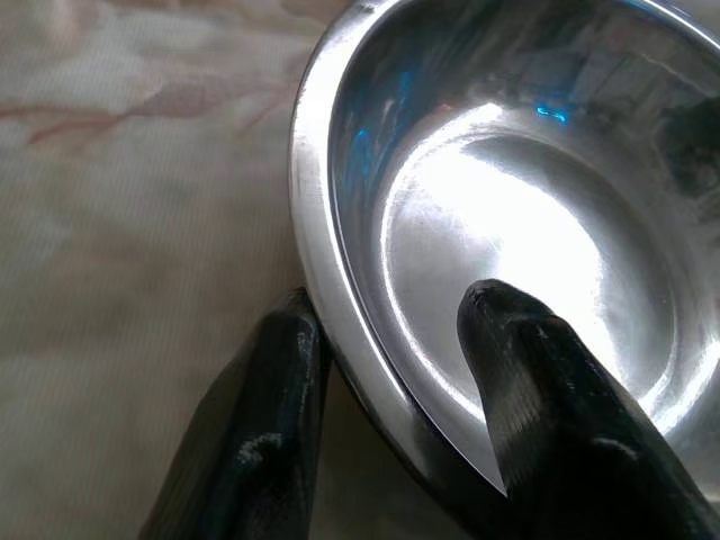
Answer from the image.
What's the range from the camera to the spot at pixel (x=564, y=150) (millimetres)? 173 mm.
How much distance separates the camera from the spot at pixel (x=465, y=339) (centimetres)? 9.0 cm.
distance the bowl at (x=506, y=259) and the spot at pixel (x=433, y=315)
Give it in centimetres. 3.3 cm.
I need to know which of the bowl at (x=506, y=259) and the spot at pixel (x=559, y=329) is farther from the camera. The bowl at (x=506, y=259).
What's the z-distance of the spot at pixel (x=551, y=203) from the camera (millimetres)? 160 mm.
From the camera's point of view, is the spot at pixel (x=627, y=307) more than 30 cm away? No.
